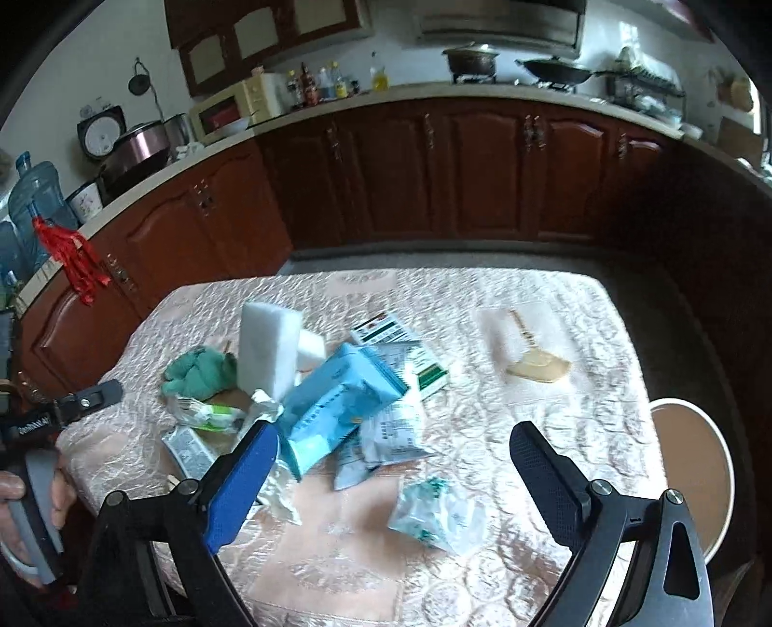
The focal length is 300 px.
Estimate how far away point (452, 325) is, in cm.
33.2
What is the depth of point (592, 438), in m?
0.206
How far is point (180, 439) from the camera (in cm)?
21.8
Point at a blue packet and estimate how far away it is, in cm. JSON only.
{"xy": [352, 386], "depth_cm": 21.6}
